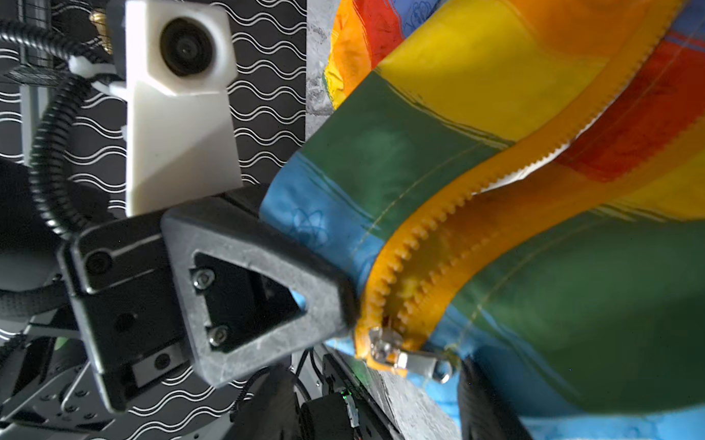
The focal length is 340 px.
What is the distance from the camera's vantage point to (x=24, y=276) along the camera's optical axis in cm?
17.5

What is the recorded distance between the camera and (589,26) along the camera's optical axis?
131 millimetres

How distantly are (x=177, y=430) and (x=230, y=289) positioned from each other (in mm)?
705

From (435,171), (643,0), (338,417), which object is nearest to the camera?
(435,171)

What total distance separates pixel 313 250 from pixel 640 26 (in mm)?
148

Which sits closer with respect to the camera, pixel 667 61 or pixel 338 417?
pixel 667 61

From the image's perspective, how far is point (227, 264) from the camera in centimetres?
13.6

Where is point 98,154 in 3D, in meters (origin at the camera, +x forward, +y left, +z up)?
(0.565, 0.400, 0.100)

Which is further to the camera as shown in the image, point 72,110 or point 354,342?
point 72,110

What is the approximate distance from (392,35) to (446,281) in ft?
1.050

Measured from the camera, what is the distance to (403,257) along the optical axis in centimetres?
9.3

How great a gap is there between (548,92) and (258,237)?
112 mm

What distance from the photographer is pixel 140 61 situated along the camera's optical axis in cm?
12.6

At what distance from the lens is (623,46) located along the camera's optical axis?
0.398ft

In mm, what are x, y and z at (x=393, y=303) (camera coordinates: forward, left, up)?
(96, -12, -21)

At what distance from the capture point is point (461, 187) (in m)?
0.095

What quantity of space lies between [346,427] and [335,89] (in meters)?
0.408

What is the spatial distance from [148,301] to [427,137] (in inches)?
4.59

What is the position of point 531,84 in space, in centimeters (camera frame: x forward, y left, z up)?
(12.1, -6.7, 4.8)

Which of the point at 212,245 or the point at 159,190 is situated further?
the point at 159,190

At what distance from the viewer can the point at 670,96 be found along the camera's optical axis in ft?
0.371

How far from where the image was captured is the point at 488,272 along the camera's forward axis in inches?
3.53

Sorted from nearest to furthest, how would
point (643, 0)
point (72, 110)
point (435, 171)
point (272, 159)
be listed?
point (435, 171) < point (643, 0) < point (72, 110) < point (272, 159)
